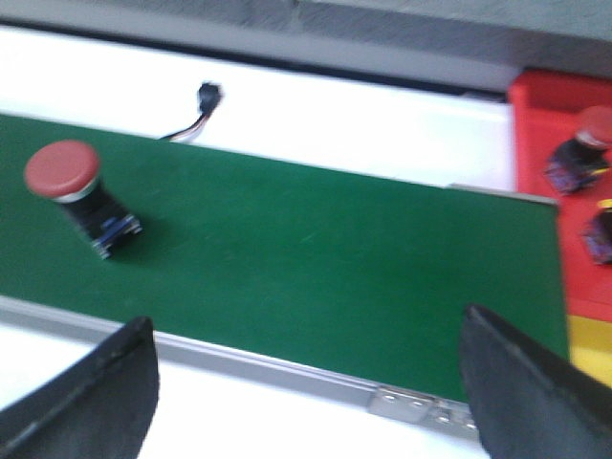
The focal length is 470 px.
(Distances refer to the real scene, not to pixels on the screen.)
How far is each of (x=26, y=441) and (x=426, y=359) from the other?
0.802 ft

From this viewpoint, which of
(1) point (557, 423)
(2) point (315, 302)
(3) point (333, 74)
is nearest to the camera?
(1) point (557, 423)

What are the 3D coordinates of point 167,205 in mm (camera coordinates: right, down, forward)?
(-101, -10, 336)

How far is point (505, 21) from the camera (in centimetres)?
41.0

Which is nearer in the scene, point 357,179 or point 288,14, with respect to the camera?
point 357,179

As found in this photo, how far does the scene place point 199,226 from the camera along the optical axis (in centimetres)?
32.7

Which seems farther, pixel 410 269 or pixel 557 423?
pixel 410 269

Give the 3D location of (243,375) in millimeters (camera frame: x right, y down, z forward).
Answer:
(-45, 107, 323)

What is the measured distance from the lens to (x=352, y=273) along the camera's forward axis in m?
0.31

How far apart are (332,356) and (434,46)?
310 mm

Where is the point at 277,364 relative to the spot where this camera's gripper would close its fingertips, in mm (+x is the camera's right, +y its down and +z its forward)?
(-19, 55, 163)

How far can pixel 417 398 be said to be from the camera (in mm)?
267

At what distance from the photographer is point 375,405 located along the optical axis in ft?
0.99

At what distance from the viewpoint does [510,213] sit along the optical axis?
33.1 centimetres

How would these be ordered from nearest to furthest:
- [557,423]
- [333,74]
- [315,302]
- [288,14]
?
1. [557,423]
2. [315,302]
3. [288,14]
4. [333,74]

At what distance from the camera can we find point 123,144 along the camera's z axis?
364 millimetres

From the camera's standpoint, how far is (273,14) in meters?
0.45

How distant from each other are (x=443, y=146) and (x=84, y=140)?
0.32 m

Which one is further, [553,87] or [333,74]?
[333,74]

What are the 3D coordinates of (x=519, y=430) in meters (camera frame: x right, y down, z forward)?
(0.039, 0.039, 0.087)

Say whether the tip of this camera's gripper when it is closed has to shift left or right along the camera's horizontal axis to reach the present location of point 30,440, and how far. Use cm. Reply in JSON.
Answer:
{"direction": "left", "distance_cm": 4.0}

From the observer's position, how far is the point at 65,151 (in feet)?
0.84

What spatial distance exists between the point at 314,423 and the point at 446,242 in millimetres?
152

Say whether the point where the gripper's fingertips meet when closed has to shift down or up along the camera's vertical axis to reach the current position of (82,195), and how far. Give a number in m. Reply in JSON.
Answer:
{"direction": "up", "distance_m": 0.045}

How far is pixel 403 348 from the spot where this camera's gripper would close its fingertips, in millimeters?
180

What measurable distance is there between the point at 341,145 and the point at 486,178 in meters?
0.14

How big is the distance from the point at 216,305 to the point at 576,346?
0.26m
